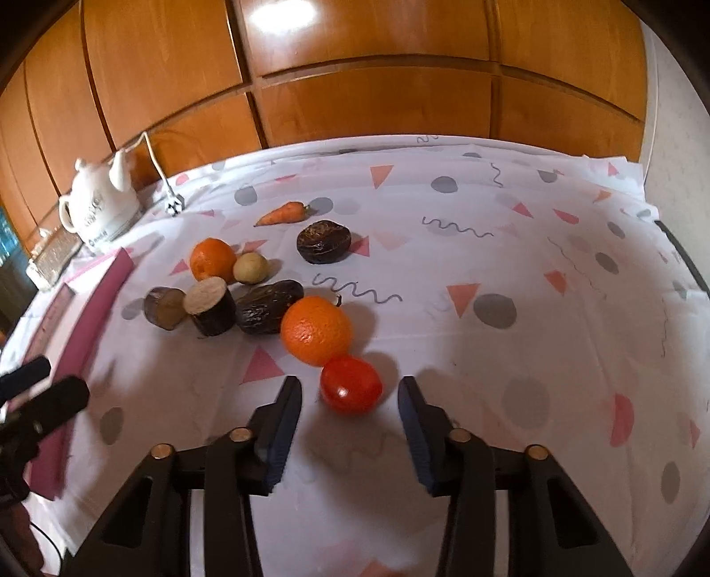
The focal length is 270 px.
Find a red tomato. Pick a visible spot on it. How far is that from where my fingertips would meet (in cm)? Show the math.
Where the fingertips would meet: at (350, 385), depth ≈ 12.9 cm
Red tomato: at (351, 385), depth ≈ 11.8 cm
Forward = object depth - fingertip depth = 11.8 - 12.9 = -1.1 cm
Right of the fingertips ≈ 0.0 cm
Down from the fingertips ≈ -0.3 cm
Straight-line distance = sqrt(forward^2 + right^2 + down^2) = sqrt((-1.1)^2 + 0.0^2 + (-0.3)^2) = 1.1 cm
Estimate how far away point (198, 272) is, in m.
0.196
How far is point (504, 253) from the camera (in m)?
0.195
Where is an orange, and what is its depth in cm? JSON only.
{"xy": [315, 331], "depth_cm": 13.2}
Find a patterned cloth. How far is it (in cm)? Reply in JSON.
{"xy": [510, 249], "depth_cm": 19.8}
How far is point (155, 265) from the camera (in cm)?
24.7
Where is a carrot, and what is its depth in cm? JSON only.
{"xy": [284, 213], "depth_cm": 25.6}
